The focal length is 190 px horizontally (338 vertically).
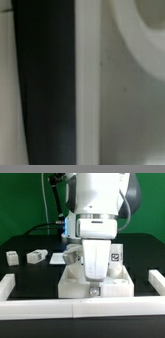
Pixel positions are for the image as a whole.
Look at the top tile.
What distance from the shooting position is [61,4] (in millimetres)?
90

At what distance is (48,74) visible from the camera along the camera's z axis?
0.10 meters

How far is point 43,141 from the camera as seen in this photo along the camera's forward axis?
4.09 inches

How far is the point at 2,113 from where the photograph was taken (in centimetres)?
8.8

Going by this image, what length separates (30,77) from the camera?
0.324 ft

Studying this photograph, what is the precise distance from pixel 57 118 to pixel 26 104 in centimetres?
1.8

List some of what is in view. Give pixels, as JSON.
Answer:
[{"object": "round leg socket", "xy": [160, 19]}]

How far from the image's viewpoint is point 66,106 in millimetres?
98

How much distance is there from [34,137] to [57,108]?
0.67 inches

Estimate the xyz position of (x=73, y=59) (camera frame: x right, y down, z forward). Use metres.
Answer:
(-0.004, -0.007, 0.094)

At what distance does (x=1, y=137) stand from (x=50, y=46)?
0.111 feet

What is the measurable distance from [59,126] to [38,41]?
2.8 centimetres

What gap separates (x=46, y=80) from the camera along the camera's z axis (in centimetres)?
9.8

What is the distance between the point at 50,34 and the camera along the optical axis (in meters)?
0.09

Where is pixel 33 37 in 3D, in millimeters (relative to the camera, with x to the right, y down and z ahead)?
(-25, -13, 95)
